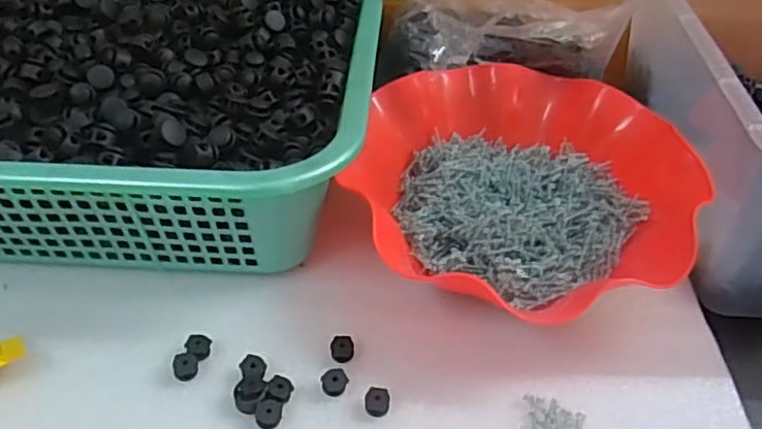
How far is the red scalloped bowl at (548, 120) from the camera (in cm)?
43.2
